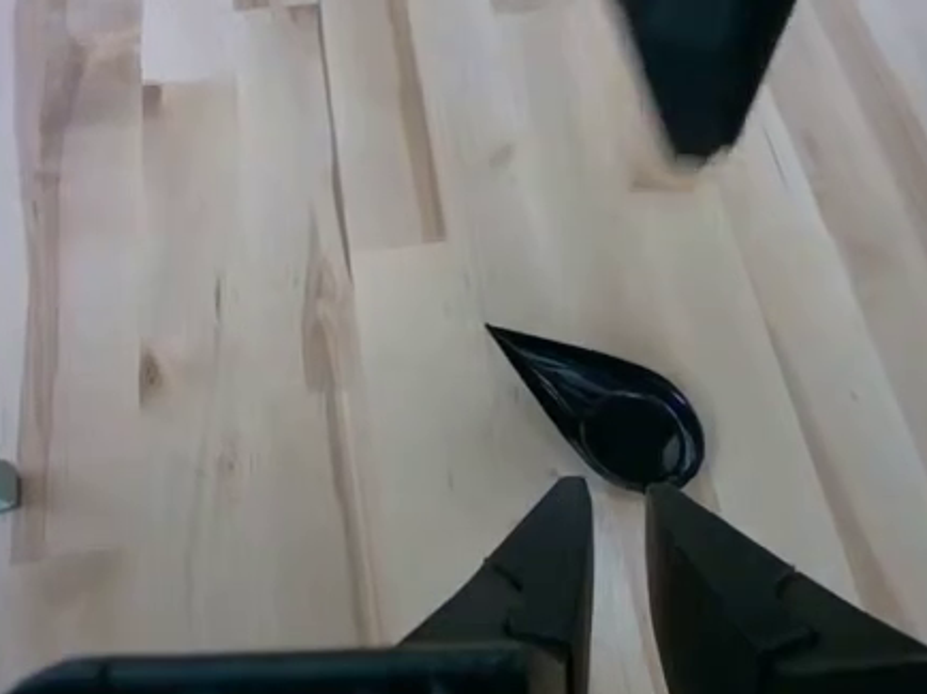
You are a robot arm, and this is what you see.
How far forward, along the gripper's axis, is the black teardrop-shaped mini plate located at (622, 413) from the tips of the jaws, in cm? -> 16.1 centimetres.
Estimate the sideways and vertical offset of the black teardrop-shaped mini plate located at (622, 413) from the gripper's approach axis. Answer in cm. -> 1.3 centimetres to the right and 4.8 centimetres down.
